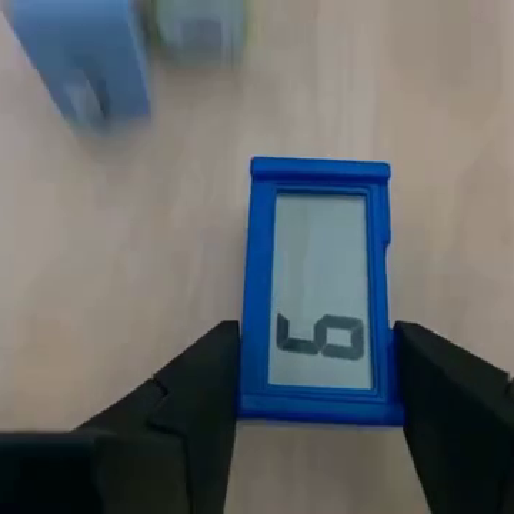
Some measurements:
Give the depth of the grey display near (319, 287) relative to the camera. Give it in cm. Roughly is fine. -> It's about 10 centimetres away.
narrower than 0.9 centimetres, the grey display near (319, 287)? (yes/no) -> No.
From the image, estimate how long the grey display near (319, 287) really is. Give it in cm. Roughly is fine. -> I'd put the grey display near (319, 287) at 4 centimetres.
